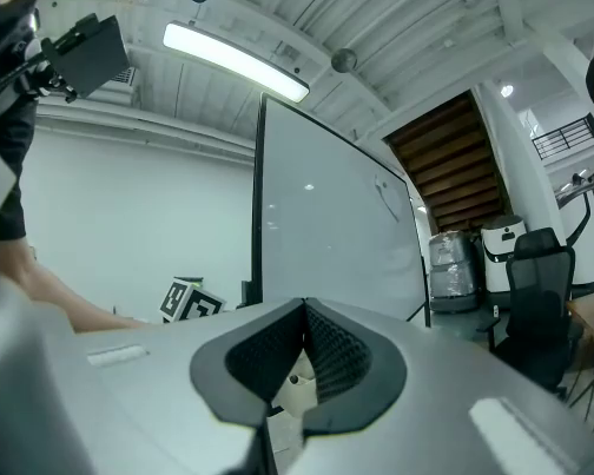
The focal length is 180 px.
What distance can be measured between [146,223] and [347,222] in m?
1.97

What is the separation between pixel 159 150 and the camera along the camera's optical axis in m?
1.68

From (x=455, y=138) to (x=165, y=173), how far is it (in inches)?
142.77

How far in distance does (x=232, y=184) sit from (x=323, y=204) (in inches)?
74.96

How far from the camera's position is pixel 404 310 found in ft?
2.64

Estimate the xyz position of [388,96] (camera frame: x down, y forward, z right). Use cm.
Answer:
(-153.7, 145.0, 101.1)

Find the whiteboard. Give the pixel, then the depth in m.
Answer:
(327,230), 0.537 m

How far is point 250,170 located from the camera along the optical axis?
7.533ft

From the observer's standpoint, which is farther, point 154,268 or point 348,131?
point 348,131

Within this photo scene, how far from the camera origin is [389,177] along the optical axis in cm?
101.0

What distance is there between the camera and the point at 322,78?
4.296ft

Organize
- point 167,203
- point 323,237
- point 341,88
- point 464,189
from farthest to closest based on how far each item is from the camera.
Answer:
1. point 464,189
2. point 167,203
3. point 341,88
4. point 323,237

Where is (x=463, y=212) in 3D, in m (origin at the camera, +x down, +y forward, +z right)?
(-0.316, 2.199, 2.689)

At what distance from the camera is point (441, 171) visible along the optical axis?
77.01 inches

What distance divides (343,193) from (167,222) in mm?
1857

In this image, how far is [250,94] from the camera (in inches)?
57.77

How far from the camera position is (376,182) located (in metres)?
0.85
